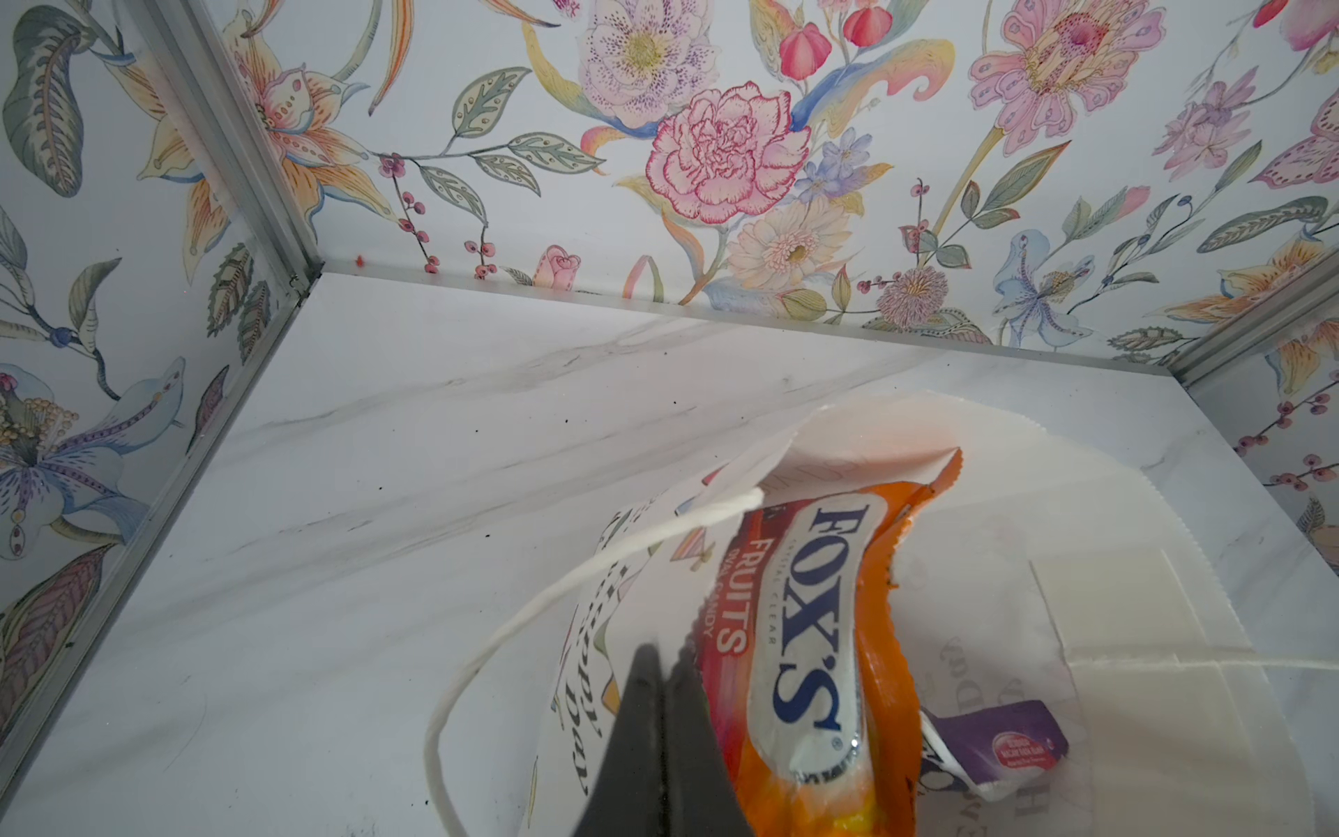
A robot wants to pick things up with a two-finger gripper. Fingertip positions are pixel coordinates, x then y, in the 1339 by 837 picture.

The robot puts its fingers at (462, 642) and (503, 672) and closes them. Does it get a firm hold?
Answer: Yes

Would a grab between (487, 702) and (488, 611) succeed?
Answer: Yes

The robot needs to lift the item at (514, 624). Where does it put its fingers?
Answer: [[464, 639], [497, 679]]

